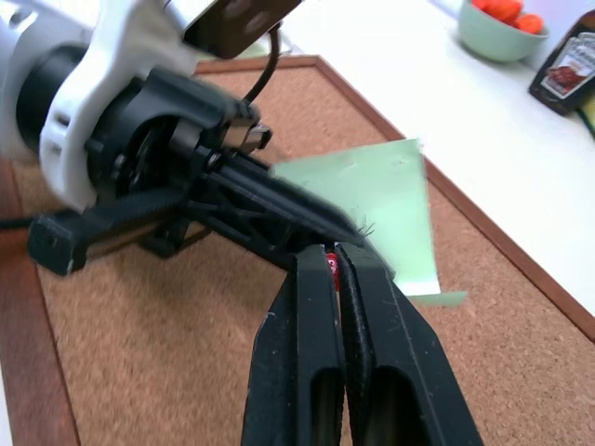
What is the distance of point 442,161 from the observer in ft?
1.086

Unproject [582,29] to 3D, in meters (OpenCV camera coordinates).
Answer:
(0.354, -0.238, 0.440)

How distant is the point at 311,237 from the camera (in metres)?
0.120

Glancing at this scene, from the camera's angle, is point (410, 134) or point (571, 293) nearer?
point (571, 293)

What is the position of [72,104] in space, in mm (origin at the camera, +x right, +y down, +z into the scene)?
(-66, -36, 109)

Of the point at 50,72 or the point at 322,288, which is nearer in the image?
the point at 322,288

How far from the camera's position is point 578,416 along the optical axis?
186 mm

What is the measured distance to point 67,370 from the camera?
0.143 meters

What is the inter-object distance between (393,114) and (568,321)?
231 millimetres

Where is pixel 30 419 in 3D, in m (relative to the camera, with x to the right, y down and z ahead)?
(-0.094, 0.070, 0.129)

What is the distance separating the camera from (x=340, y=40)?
1.484ft

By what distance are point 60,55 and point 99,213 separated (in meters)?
0.068

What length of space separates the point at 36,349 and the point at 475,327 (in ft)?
0.707

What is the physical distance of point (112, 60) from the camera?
0.362 feet

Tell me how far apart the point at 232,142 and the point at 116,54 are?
0.149 feet

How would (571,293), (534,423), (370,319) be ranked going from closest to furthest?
(370,319), (534,423), (571,293)

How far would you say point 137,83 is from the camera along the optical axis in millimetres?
121

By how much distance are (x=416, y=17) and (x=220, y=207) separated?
624mm

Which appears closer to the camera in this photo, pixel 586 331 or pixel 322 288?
pixel 322 288

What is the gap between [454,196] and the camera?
0.919 ft

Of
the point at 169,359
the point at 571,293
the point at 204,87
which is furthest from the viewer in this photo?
the point at 571,293

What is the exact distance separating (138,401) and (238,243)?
0.255ft

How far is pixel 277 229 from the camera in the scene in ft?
0.398
